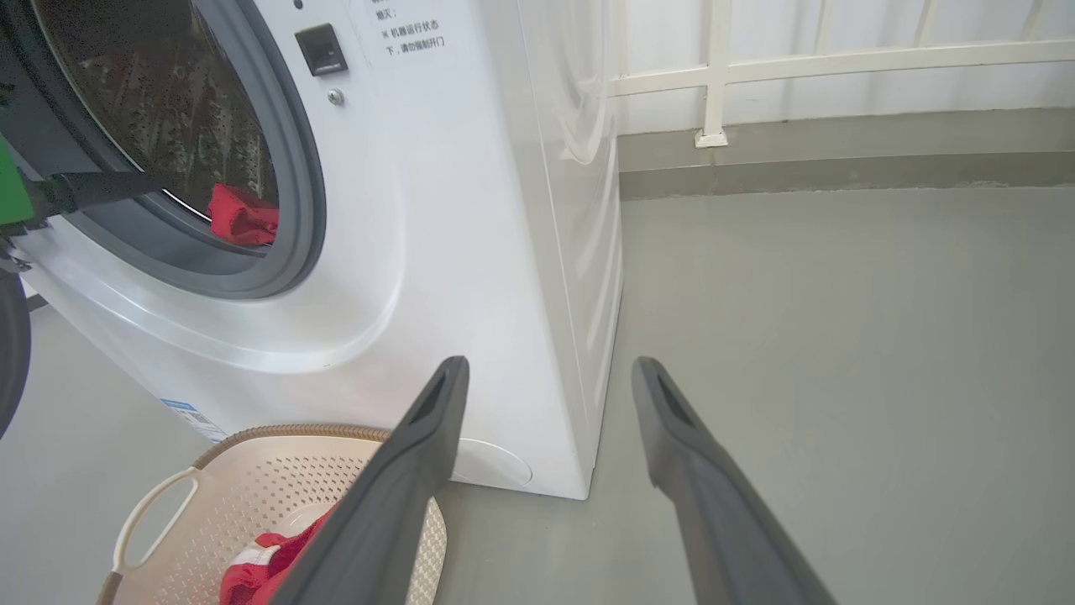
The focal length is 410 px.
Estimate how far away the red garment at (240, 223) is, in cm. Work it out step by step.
Real span ~ 5.1 cm
Edges: (235, 243), (249, 193)
Span in pixels = sqrt((249 - 235)**2 + (243 - 193)**2) = 52 px
Depth = focal length * real span / span in pixels = 410 * 5.1 / 52 = 40.2 cm
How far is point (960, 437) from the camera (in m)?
0.416
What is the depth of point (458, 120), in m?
0.187
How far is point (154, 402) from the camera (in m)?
0.709
